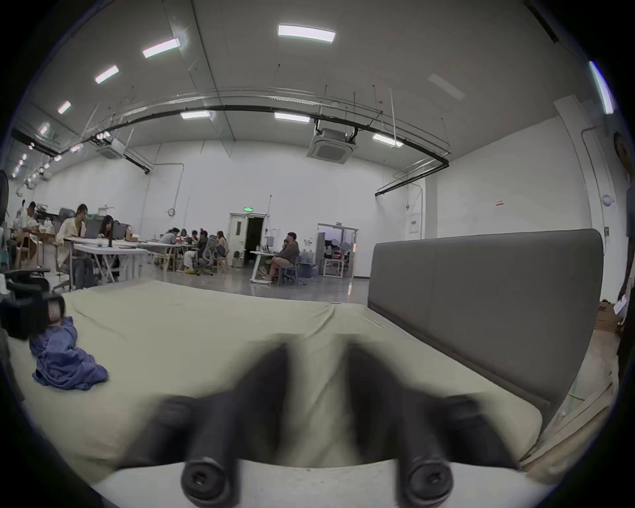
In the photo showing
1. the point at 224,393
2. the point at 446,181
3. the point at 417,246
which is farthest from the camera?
the point at 446,181

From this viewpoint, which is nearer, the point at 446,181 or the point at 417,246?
the point at 417,246

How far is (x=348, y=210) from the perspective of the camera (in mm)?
7590

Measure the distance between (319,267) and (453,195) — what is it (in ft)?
20.61

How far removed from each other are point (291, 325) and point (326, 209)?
689.5 cm

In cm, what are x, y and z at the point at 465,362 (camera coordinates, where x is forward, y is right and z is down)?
(48.8, 56.3, 41.2)

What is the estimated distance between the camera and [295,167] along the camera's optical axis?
7150 millimetres

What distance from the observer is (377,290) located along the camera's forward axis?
132.2 centimetres

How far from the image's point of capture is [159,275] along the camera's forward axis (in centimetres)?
330.1

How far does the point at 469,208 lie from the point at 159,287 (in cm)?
814.8

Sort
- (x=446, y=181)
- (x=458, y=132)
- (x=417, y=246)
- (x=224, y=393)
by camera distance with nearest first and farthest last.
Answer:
(x=224, y=393) < (x=417, y=246) < (x=458, y=132) < (x=446, y=181)

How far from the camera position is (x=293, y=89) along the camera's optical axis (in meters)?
3.75

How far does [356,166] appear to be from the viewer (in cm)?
762.0

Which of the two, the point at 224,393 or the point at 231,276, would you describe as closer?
the point at 224,393

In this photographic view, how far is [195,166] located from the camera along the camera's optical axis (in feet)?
20.63

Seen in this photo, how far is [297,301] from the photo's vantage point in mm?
1382

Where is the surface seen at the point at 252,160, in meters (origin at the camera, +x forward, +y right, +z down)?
(6.806, -2.640, -3.815)

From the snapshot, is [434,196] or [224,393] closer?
[224,393]

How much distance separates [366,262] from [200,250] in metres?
6.23

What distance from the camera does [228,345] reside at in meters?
0.59

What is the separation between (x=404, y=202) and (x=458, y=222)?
9.214 feet

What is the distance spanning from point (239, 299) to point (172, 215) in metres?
7.51

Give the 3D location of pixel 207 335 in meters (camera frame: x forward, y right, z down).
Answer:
(0.624, -0.437, 0.323)
